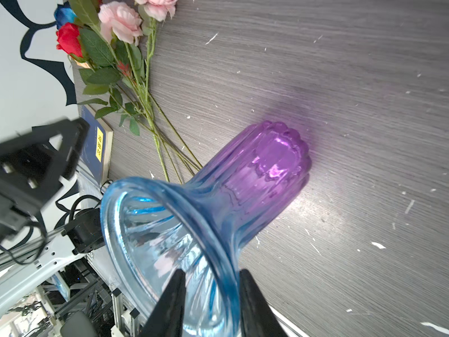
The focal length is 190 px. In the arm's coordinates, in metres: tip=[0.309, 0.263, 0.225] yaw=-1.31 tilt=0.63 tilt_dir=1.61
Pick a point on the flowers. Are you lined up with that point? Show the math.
Flowers: pixel (119, 21)
Spot straight below the gripper: (299, 165)
Offset right in the image: about -0.287 m
Offset up in the image: about 0.190 m
Image right, in the arm's axes = (cos(yaw), sin(yaw)) = (cos(-1.31), sin(-1.31)) = (0.258, -0.966)
Image up, in the arm's axes = (-sin(yaw), cos(yaw)) = (0.966, 0.258)
Move = offset right * image right + offset up * image up = -0.287 * (0.258, -0.966) + 0.190 * (0.966, 0.258) = (0.109, 0.326) m
Goal = tip + move = (0.309, 0.263) + (0.109, 0.326) = (0.418, 0.589) m
Length of the move = sqrt(0.109^2 + 0.326^2) = 0.344 m
Lined up (within 0.02 m)? 0.344 >= 0.02, so no
